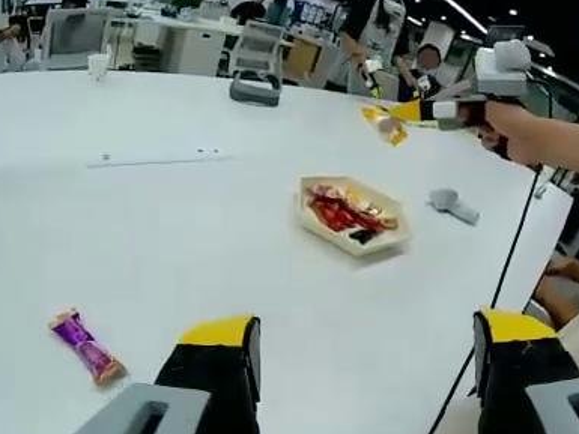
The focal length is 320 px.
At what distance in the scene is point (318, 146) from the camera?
31.83 inches

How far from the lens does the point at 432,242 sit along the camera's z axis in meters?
0.561

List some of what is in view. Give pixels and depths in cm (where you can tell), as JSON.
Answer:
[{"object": "orange snack packet", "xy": [382, 122], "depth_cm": 41.4}, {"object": "purple candy bar", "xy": [84, 344]}]

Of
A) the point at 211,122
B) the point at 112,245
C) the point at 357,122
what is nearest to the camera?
the point at 112,245

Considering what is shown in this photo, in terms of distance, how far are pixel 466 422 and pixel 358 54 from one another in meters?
1.611

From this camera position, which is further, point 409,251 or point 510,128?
point 409,251

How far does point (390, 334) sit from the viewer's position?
0.365 metres

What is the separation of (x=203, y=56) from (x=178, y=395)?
300.2cm

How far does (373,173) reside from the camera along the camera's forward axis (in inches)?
29.90

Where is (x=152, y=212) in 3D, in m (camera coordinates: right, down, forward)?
(-0.203, 0.000, 0.440)

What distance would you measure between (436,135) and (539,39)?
514.8cm

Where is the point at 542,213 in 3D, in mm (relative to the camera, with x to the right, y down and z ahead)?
(861, 22, 852)

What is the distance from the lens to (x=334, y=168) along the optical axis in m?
0.719

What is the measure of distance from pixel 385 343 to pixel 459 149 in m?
1.163

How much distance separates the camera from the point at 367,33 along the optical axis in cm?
146.2

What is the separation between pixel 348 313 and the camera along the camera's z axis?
384mm

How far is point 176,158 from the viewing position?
1.886 feet

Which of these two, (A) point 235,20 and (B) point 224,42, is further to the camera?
(A) point 235,20
